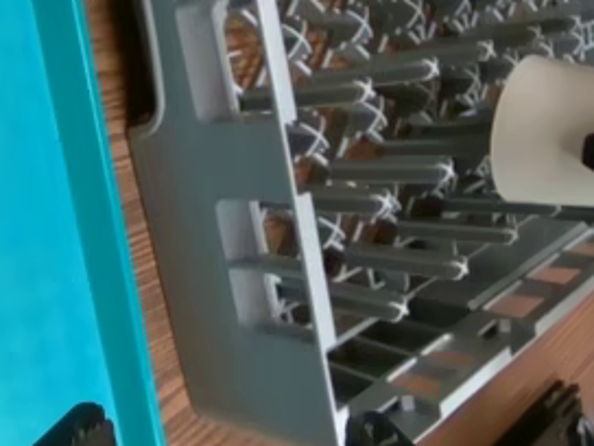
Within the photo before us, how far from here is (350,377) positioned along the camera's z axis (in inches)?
15.48

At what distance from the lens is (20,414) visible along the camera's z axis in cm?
30.5

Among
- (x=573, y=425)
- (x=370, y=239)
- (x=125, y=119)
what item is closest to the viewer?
(x=125, y=119)

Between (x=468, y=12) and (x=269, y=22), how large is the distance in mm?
275

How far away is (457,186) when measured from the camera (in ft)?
1.683

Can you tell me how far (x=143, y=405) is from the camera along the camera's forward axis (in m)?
0.335

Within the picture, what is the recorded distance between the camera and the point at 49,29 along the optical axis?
296 mm

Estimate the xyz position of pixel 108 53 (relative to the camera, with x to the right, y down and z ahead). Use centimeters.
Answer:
(-8.9, -7.9, 32.3)

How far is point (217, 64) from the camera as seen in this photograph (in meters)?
0.293

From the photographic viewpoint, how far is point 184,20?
0.950ft

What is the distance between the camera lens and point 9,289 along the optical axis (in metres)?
0.297

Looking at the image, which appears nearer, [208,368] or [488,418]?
[208,368]

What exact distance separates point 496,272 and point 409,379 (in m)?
0.128

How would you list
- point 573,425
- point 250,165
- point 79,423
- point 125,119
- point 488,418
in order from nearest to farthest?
1. point 79,423
2. point 250,165
3. point 125,119
4. point 488,418
5. point 573,425

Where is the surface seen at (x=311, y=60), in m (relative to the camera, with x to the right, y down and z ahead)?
(0.007, -0.094, 0.409)

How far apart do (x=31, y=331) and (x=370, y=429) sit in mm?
254

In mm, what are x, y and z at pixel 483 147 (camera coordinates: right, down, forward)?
(115, -47, 451)

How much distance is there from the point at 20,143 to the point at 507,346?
0.909 ft

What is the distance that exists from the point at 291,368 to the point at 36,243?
0.407 ft

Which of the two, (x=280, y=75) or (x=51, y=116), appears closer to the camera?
(x=280, y=75)

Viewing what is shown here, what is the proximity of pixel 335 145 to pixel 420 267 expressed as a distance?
0.281ft

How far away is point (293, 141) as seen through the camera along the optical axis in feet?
1.247

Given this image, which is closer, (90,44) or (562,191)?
(90,44)
